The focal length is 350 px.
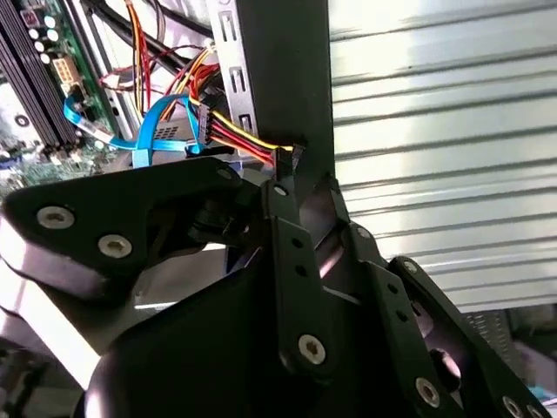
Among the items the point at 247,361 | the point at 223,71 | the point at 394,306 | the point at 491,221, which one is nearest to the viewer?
the point at 247,361

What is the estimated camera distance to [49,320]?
6.7 cm

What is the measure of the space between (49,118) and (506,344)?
72.9 cm

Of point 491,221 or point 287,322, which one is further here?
point 491,221

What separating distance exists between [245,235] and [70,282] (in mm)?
56

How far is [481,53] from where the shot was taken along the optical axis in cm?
31.3

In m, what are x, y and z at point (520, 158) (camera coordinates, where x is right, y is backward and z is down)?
(0.268, -0.377, -0.055)

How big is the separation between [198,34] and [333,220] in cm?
23.8

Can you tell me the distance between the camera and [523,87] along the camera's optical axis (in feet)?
1.088

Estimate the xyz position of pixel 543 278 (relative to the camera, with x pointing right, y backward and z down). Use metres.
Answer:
(0.379, -0.485, 0.101)

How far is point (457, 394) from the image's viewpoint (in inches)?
3.48

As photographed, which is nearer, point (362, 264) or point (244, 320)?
point (244, 320)

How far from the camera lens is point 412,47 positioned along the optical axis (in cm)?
30.9

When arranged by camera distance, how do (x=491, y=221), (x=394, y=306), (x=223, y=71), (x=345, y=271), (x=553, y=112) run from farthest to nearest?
(x=491, y=221) → (x=553, y=112) → (x=223, y=71) → (x=345, y=271) → (x=394, y=306)

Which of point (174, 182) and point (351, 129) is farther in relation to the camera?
point (351, 129)

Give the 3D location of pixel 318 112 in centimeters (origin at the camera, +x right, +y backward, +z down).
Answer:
(2.0, -16.2, -4.5)

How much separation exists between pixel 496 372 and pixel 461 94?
1.043 feet

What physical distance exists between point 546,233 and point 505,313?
0.543 ft

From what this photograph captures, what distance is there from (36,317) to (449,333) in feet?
0.340

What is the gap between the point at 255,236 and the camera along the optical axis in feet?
0.339

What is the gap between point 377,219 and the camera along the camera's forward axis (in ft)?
1.387

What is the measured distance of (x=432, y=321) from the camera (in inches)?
4.13

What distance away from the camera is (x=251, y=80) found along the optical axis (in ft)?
0.506
